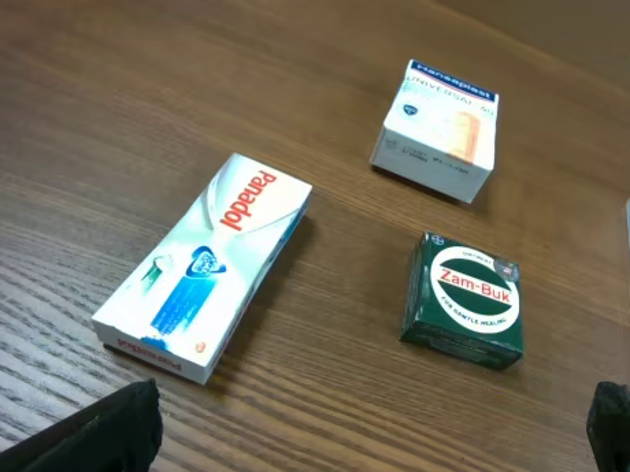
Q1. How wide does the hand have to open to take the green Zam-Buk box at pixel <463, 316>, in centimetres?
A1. 6.3 centimetres, roughly.

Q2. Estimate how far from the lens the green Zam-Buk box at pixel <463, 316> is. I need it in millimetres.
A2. About 232 millimetres.

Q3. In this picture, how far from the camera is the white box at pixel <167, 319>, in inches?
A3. Maybe 7.2 inches.

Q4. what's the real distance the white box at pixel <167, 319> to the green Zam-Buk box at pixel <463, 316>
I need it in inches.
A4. Approximately 5.5 inches.

